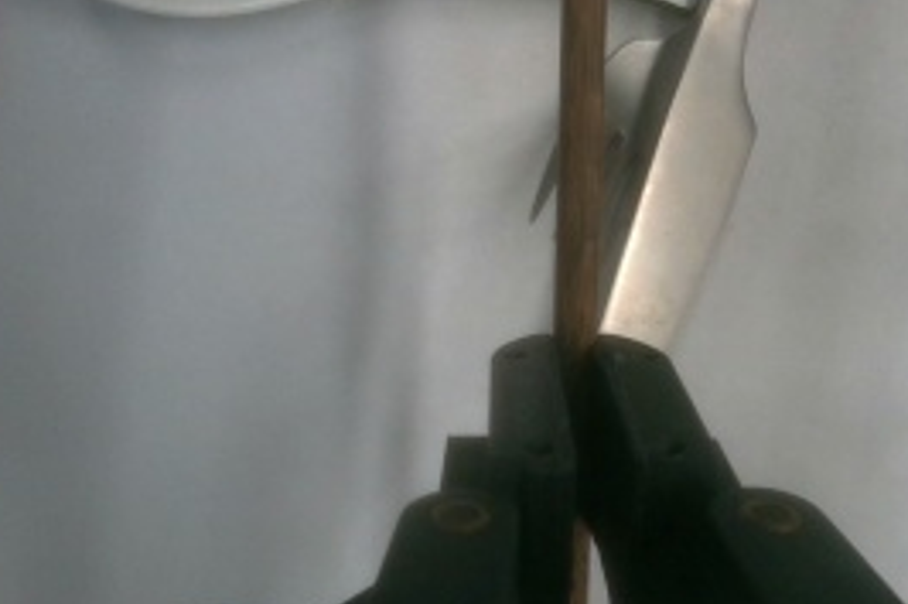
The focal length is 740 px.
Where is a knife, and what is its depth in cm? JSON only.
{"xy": [691, 175], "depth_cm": 15.5}
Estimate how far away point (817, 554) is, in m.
0.063
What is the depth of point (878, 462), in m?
0.195
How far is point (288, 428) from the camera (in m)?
0.153
